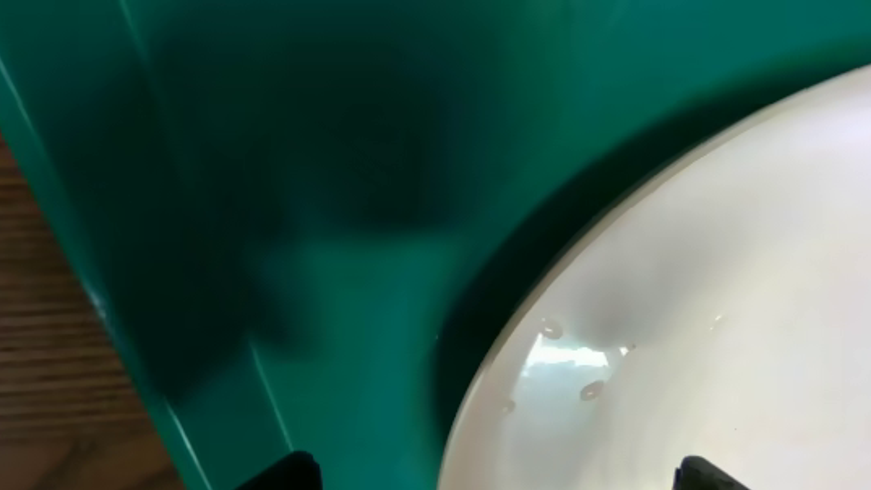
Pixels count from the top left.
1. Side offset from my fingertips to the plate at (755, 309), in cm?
The lateral shift required before the jaws line up with the plate at (755, 309) is 5.9 centimeters to the right.
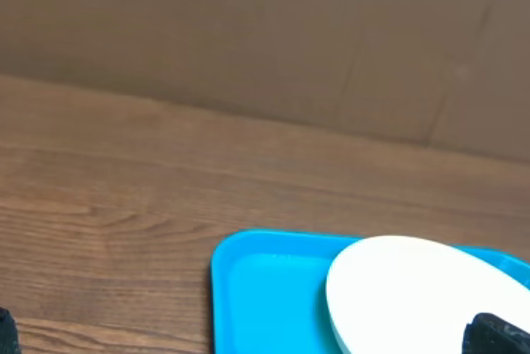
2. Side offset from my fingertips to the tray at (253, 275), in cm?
The lateral shift required before the jaws line up with the tray at (253, 275) is 1.0 centimeters to the right.
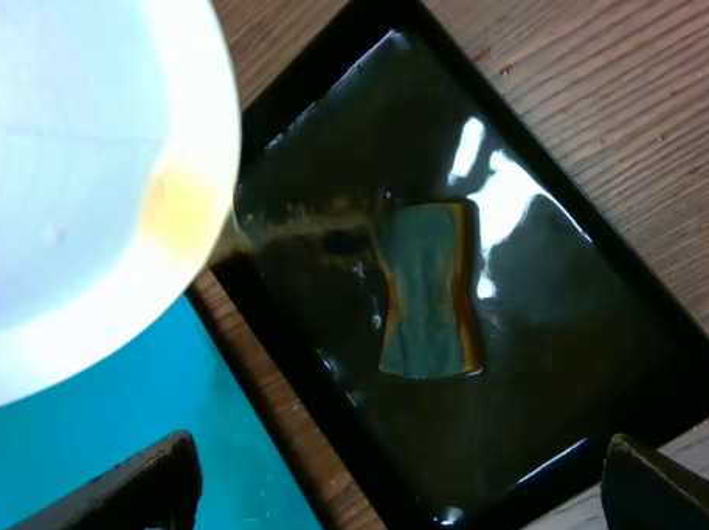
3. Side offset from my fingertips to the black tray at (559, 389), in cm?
The lateral shift required before the jaws line up with the black tray at (559, 389) is 8.7 centimeters to the right.
